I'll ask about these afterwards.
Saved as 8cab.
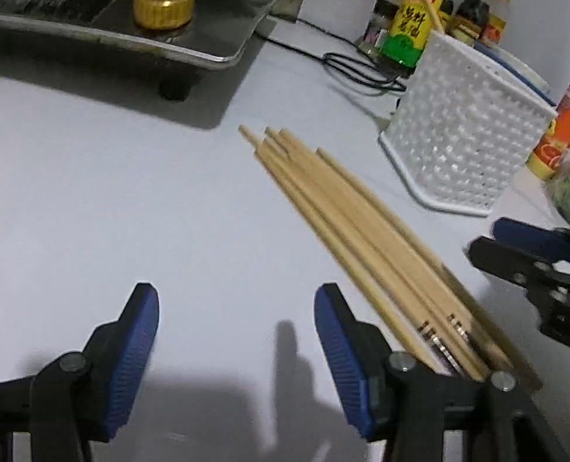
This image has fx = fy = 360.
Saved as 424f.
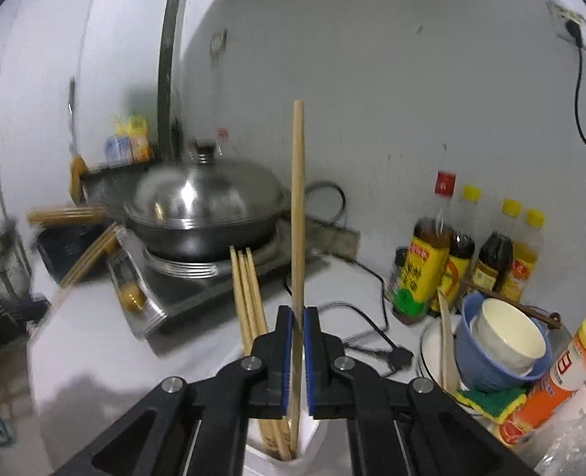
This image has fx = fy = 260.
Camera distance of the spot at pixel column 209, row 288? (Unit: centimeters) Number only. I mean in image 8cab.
16.1

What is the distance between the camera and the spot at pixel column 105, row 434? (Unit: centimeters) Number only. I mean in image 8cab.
6.1

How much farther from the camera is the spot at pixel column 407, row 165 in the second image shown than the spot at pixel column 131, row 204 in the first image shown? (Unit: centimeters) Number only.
27.0

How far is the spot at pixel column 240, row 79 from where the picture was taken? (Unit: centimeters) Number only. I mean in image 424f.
67.4

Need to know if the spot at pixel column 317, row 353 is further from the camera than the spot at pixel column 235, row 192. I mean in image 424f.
Nope.

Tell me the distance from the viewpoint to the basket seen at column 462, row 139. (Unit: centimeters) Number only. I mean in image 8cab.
22.7

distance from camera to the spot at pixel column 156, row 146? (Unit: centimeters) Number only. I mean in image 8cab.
21.8

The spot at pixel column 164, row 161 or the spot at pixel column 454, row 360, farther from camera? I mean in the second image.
spot at pixel column 164, row 161

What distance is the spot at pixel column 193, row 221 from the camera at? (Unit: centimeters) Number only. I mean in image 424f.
34.3

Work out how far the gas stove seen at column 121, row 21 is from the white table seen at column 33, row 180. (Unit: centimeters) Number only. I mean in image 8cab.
11.8

